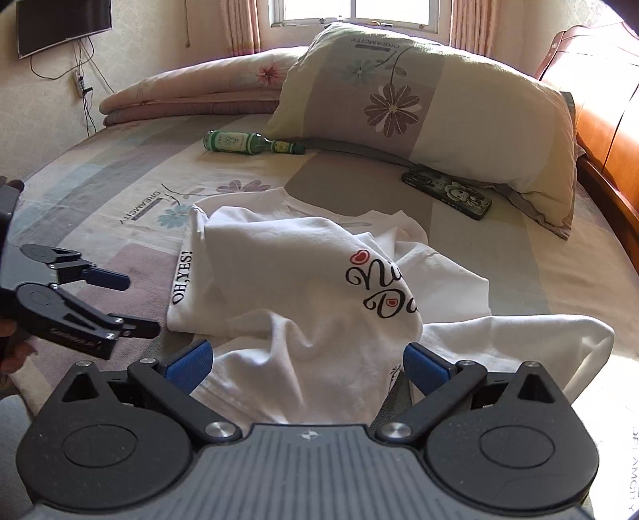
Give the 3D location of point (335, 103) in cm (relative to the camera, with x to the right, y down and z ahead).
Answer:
(5.2, -33.5, 51.3)

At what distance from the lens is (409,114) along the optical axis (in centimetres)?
45.8

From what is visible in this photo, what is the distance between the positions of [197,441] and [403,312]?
17.2 centimetres

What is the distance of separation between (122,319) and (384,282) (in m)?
0.203

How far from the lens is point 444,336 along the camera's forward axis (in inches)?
9.07

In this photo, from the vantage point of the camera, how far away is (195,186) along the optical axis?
0.515 meters

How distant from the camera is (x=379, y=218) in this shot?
0.386m

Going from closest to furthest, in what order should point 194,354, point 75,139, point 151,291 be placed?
point 194,354, point 151,291, point 75,139

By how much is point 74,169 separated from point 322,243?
0.968 metres

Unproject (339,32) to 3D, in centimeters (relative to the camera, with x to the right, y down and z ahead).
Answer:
(7.1, -55.9, 51.5)

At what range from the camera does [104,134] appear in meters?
0.968

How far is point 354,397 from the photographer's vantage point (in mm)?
179

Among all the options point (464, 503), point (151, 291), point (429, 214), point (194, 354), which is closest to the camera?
point (464, 503)

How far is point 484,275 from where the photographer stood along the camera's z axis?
0.324 meters

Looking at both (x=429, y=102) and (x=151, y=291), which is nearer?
(x=151, y=291)

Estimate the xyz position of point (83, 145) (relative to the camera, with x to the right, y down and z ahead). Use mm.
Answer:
(-983, -564, 926)

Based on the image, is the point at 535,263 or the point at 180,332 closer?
the point at 180,332

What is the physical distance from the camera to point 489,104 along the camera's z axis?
0.396m

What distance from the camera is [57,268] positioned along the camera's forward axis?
0.196m

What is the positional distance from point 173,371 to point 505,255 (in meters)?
0.414

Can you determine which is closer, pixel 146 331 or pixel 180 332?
pixel 146 331

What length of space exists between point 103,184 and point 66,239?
21.5 cm

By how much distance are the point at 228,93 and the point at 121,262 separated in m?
0.733
